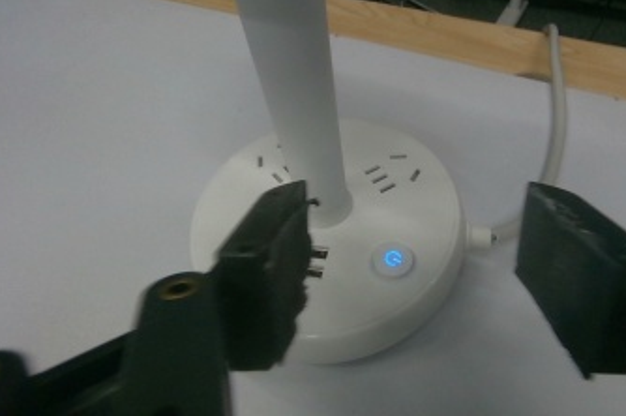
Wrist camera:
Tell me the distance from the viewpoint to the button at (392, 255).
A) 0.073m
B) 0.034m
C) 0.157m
C) 0.157m
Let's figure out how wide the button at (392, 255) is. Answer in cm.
1.6cm.
